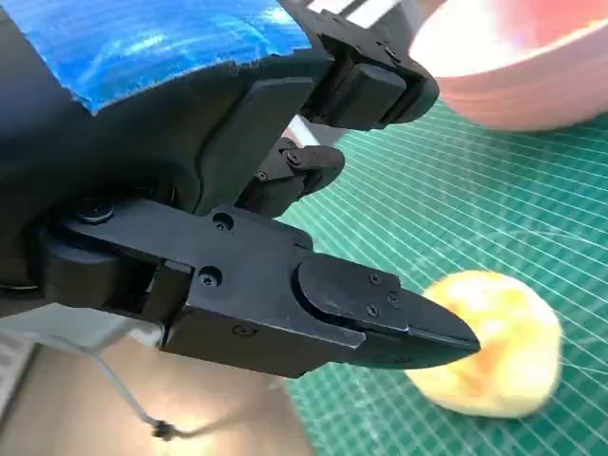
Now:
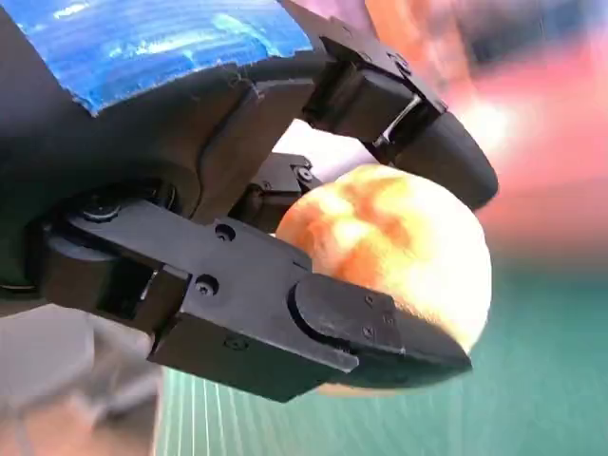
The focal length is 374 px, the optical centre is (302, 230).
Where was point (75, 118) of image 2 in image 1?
on the gripper
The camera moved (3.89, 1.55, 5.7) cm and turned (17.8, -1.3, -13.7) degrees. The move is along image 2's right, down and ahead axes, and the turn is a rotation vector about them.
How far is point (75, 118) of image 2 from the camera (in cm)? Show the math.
Match in image 1: it moves with the camera, so can't triangulate
Depth ≈ 5.1 cm
